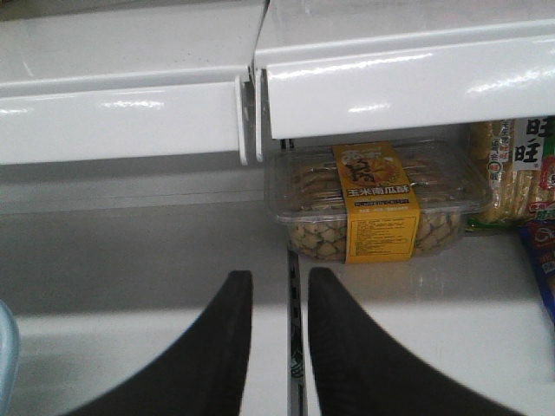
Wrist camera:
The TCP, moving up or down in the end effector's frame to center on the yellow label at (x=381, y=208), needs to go 100 millimetres down.
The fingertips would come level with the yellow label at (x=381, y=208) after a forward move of 298 millimetres.
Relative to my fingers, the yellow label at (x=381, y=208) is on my right.
